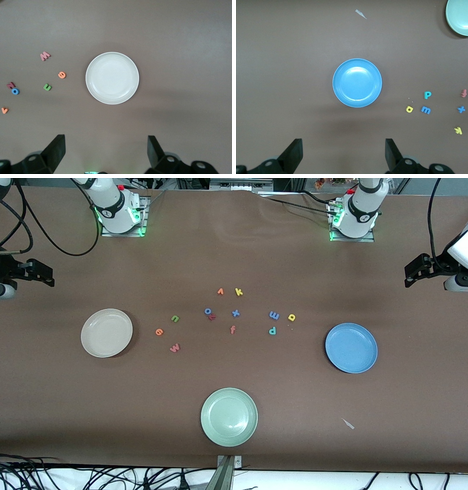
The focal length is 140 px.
the blue plate at (357, 82) camera range: 57.9 cm
distance from the blue plate at (357, 82) to the spot at pixel (456, 109): 44.1 cm
distance the spot at pixel (397, 76) to the spot at pixel (253, 51): 60.3 cm
measured distance the spot at pixel (241, 43) to the spot at pixel (260, 66): 11.6 cm
the spot at pixel (378, 55) camera range: 57.4 cm
